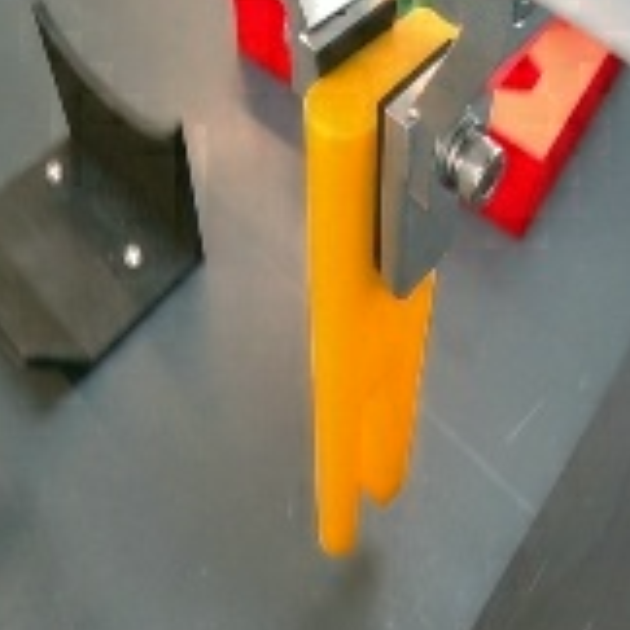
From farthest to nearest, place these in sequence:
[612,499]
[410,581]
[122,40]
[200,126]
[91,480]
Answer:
[122,40]
[200,126]
[91,480]
[410,581]
[612,499]

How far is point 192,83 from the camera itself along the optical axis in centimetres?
43.2

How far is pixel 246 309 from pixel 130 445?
8.3 centimetres

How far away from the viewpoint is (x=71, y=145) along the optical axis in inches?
15.40

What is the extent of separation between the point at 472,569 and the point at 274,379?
0.401 feet

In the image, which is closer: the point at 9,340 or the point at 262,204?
the point at 9,340

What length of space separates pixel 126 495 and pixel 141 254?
0.352 ft

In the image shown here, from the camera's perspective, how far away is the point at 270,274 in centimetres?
35.2

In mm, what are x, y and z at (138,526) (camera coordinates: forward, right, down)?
(283, -82, 74)

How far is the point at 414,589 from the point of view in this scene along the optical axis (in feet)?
0.879

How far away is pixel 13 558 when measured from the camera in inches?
10.91

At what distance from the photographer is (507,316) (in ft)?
1.107

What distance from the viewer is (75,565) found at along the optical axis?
0.275 metres

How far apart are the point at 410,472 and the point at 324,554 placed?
0.052m

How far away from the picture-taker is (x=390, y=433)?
208mm

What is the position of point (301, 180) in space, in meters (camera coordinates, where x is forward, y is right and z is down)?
(0.388, -0.008, -0.064)

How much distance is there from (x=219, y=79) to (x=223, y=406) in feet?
0.662

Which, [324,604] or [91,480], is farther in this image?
[91,480]

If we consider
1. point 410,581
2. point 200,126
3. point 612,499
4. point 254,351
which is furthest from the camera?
point 200,126

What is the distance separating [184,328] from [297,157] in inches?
4.68

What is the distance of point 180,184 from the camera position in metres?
0.318

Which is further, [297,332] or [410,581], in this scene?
[297,332]

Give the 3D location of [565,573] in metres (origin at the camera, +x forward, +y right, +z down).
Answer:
(0.239, 0.102, 0.079)
